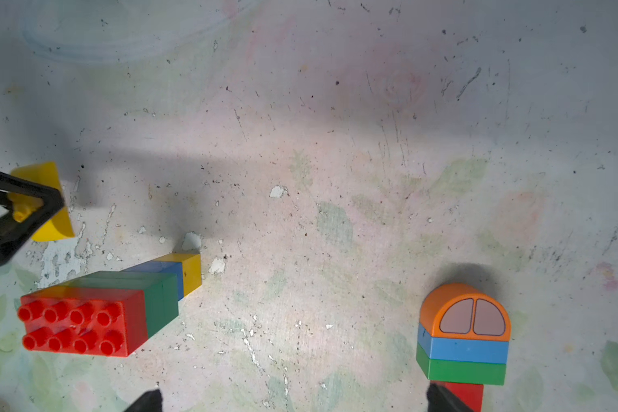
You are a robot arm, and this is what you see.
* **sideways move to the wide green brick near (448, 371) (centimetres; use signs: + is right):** 13.9
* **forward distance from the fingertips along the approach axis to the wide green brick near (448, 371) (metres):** 0.107
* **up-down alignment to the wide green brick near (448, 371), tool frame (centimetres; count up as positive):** -11.3
